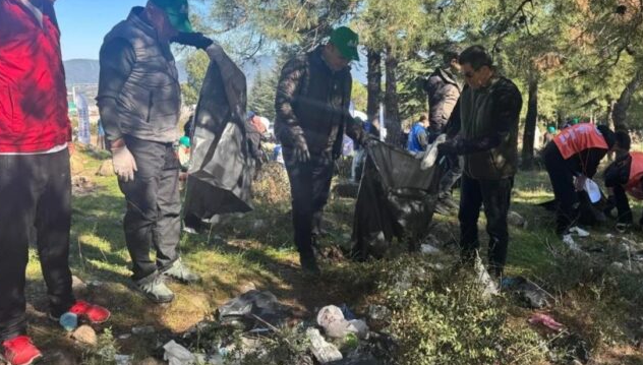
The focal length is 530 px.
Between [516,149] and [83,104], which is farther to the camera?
[83,104]

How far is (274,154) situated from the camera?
11.5 m

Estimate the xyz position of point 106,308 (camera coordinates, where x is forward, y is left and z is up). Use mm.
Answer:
(2988, 1214, -712)

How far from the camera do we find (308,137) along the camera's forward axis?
12.2ft

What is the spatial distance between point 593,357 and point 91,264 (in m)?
3.23

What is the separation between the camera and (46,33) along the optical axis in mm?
2465

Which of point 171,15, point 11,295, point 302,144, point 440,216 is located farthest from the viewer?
point 440,216

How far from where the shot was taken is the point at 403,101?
21693mm

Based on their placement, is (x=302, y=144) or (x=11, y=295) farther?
(x=302, y=144)

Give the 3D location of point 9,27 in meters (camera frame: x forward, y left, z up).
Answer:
(2.25, 1.33, 0.66)

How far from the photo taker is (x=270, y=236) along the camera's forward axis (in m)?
4.63

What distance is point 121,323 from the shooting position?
2.84 m

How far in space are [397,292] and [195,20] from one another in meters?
6.89

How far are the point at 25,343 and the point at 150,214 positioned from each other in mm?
934

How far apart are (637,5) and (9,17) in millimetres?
4560

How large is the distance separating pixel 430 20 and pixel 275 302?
206 inches

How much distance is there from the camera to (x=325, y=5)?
6314mm

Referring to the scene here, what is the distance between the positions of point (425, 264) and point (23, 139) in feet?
6.84

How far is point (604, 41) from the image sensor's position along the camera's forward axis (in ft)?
16.4

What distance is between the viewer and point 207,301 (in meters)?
3.21

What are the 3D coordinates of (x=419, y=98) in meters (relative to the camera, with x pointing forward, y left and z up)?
(19.41, -3.64, 3.13)

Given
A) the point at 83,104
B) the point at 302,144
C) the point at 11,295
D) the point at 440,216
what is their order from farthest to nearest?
the point at 83,104 > the point at 440,216 > the point at 302,144 > the point at 11,295
